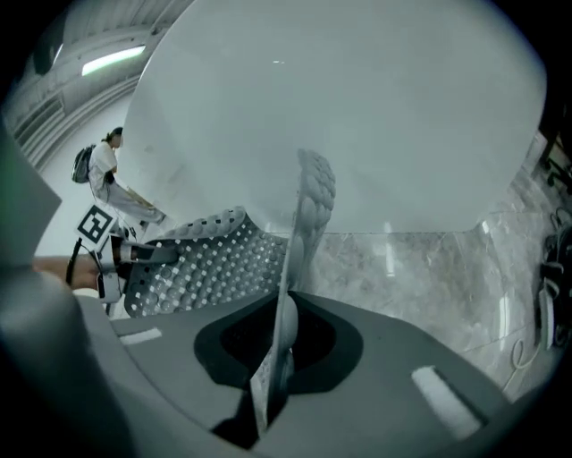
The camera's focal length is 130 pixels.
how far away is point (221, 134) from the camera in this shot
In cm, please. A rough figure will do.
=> Around 19 centimeters.
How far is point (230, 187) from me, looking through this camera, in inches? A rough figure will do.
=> The camera is 13 inches from point (230, 187).
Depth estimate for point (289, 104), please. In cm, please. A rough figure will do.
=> I'd say 14 centimeters.
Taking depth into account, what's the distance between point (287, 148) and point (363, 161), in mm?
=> ~125 millimeters
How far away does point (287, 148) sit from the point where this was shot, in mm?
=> It's 201 millimeters away.
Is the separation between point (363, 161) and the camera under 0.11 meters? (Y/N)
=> N
